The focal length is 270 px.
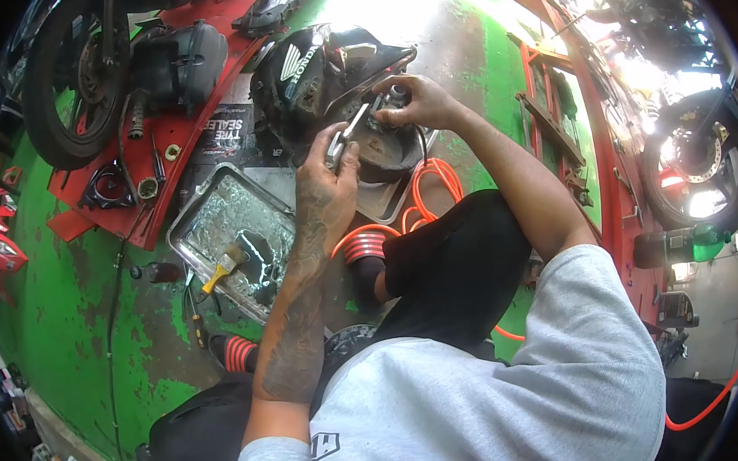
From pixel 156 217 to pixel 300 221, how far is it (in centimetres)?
46.9

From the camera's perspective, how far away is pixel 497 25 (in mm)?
1198

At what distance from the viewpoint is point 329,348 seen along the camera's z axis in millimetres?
572

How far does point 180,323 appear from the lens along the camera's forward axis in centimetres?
57.0

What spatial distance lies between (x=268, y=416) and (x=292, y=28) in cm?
120.9

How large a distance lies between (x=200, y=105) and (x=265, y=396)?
0.64 metres

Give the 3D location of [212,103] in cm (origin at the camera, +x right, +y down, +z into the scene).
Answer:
(-42.3, -34.5, 56.3)

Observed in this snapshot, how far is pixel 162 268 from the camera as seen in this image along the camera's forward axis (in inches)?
20.36

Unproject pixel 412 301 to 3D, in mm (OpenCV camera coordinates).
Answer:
(75, 120, 434)

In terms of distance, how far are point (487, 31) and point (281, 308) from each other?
1.75 m

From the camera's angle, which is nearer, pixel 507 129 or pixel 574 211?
pixel 574 211

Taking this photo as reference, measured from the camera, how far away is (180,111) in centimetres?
46.8

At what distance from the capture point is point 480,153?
335 mm

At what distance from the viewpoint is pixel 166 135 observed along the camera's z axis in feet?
1.57

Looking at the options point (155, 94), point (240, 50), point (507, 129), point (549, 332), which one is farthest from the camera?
point (507, 129)

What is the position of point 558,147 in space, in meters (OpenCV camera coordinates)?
(0.937, -0.408, 1.008)

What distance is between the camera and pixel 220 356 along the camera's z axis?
570mm

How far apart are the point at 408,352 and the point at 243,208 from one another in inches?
22.92

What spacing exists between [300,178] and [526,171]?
278 mm

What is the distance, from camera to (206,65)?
1.500 feet

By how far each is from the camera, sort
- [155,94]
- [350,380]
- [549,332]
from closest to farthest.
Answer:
[549,332] → [350,380] → [155,94]

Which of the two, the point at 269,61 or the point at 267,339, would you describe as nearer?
the point at 267,339
